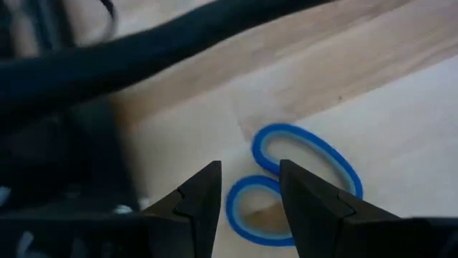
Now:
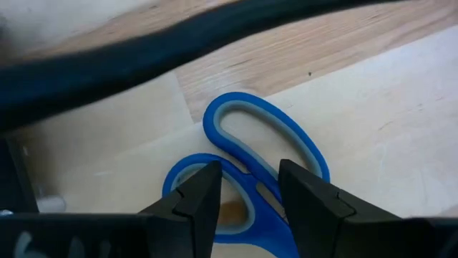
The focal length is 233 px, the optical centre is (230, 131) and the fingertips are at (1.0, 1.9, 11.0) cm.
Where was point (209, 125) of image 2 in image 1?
[257, 151]
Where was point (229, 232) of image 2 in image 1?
[279, 237]
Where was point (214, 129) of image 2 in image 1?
[261, 154]
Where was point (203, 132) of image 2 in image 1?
[252, 158]
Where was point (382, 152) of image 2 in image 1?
[408, 164]
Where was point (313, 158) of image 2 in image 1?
[346, 174]
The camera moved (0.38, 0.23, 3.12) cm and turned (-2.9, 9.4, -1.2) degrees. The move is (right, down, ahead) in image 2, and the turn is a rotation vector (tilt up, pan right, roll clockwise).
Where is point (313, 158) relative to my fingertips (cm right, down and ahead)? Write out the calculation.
In image 1: (346, 174)
Lens distortion: small, but there's too little parallax to triangulate reliably
Depth by eye ≈ 11.1 cm
Right of the camera = (x − centre x) × depth / focal length = (313 − 230) × 11.1 / 233 = 4.0 cm
Down from the camera = (y − centre y) × depth / focal length = (158 − 131) × 11.1 / 233 = 1.3 cm
From the fingertips = (right, down, depth) − fingertips = (4.0, 1.3, 11.1) − (1.0, 1.9, 11.0) = (3.0, -0.6, 0.1) cm
Would the fingertips close on that exact spot? maybe
